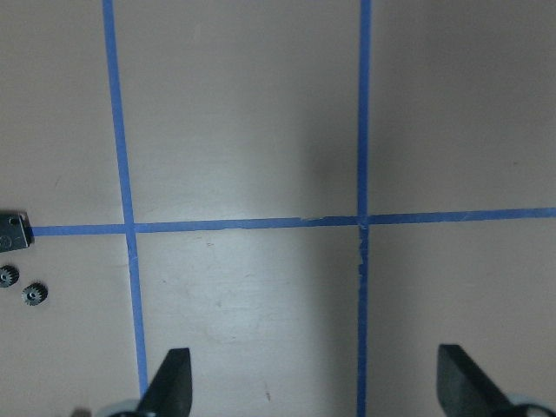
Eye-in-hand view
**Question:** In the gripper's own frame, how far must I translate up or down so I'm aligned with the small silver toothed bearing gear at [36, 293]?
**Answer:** 59 mm down.

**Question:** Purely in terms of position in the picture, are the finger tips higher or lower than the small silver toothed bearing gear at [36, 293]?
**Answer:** Lower.

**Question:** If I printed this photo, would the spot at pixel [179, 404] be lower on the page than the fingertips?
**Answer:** Yes.

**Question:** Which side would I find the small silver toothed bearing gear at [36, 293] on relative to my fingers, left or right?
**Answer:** left

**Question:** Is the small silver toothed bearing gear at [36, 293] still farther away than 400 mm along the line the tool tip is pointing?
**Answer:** No.

